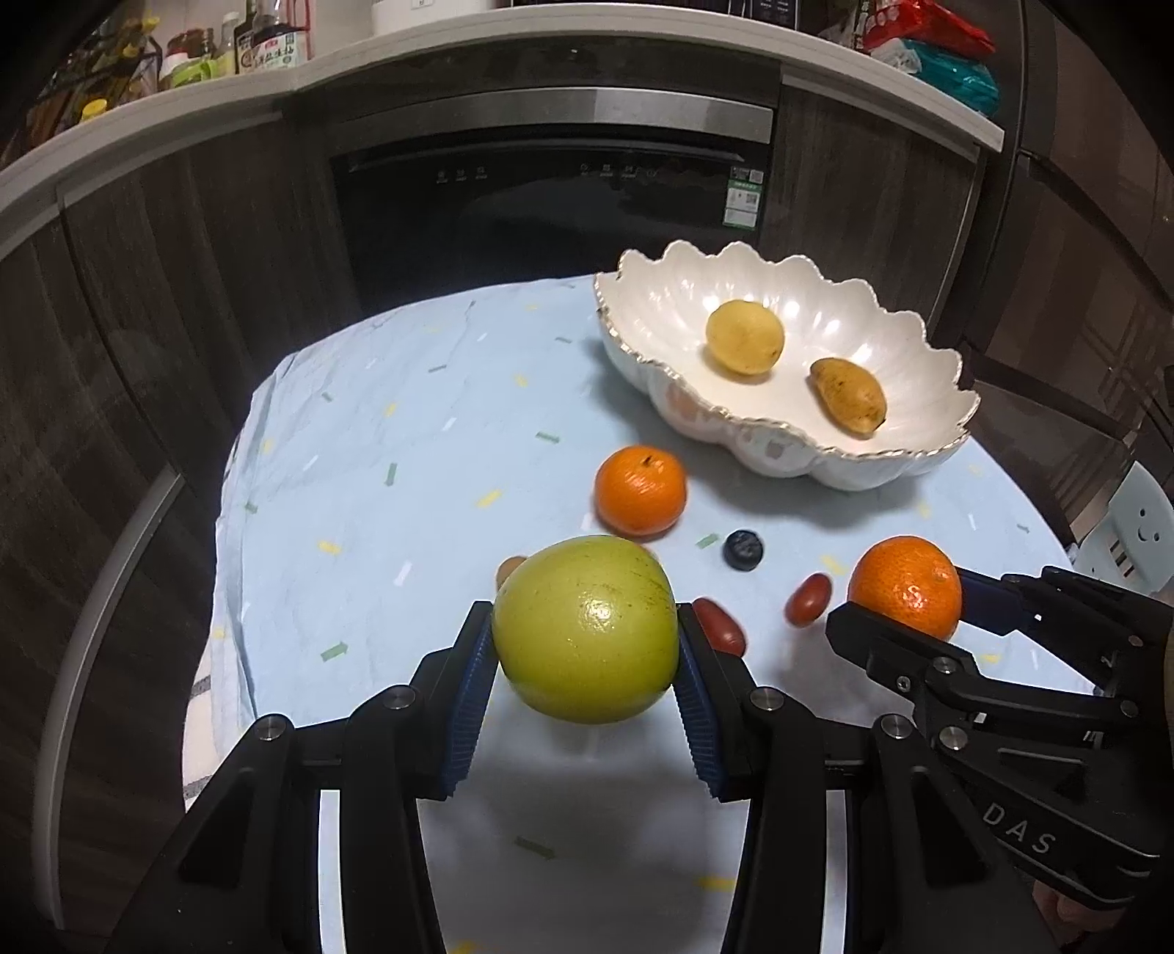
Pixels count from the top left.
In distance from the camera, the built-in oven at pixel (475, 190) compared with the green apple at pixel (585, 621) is farther.
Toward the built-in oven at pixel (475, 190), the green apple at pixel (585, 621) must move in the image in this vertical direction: up.
